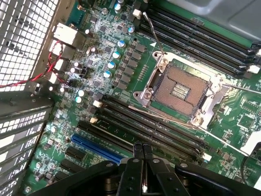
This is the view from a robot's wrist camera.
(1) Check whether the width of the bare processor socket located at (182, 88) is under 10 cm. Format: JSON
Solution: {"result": true}
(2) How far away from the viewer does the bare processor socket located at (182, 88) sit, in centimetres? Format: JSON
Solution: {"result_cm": 20.1}
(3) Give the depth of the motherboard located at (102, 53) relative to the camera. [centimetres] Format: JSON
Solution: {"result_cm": 20.6}
